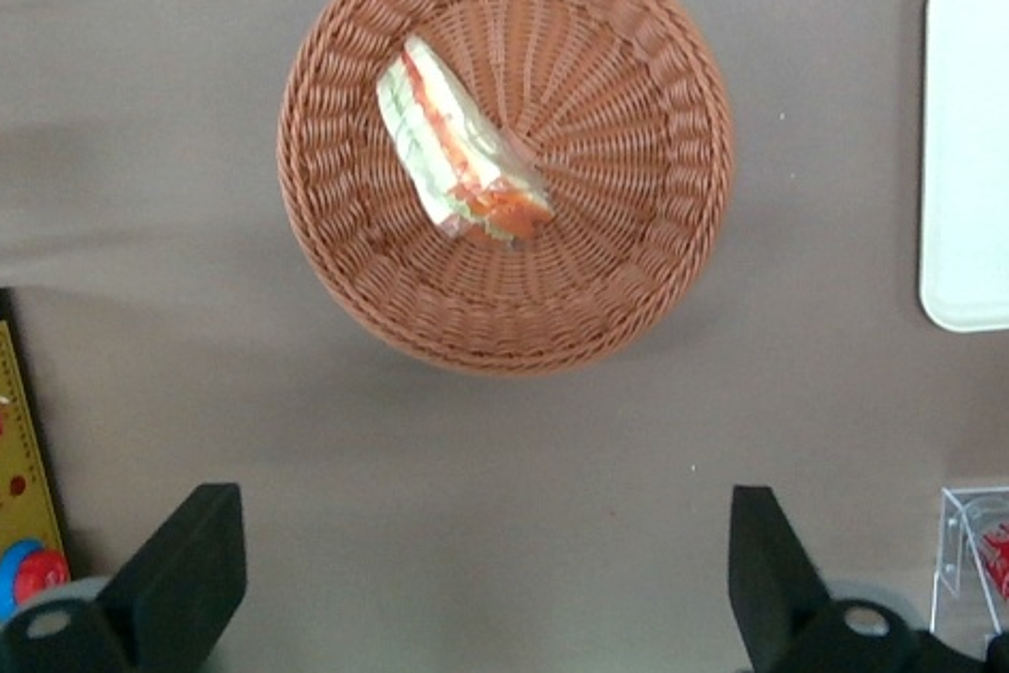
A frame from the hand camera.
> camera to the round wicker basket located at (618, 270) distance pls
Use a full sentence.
From where the picture was taken, the round wicker basket located at (618, 270) is about 58.2 centimetres away.
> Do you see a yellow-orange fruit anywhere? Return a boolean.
false
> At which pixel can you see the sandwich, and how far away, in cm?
(460, 148), 48.0 centimetres
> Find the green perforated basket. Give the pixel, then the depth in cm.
This photo doesn't show any green perforated basket.
